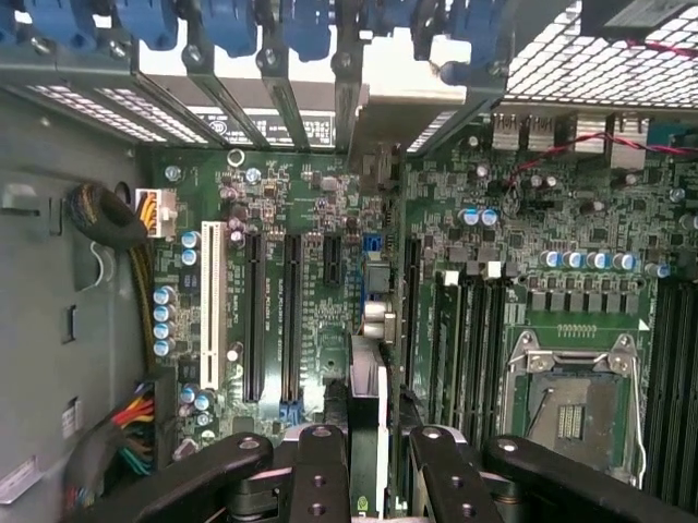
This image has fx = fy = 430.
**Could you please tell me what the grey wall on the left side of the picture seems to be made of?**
It seems to be made of metal.

**Depth to the green motherboard at pixel (566,234), please. [inches] A rough figure will do. Say it as you would aloud.**
Nine inches.

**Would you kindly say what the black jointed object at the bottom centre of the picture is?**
It appears to be the robot's gripper.

**Please determine how far apart the surface at (531,402) and the green motherboard at pixel (566,234) are. [inches] A rough figure will do. Say it as you would aloud.**
Four inches.

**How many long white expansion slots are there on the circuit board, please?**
There is one long white expansion slot.

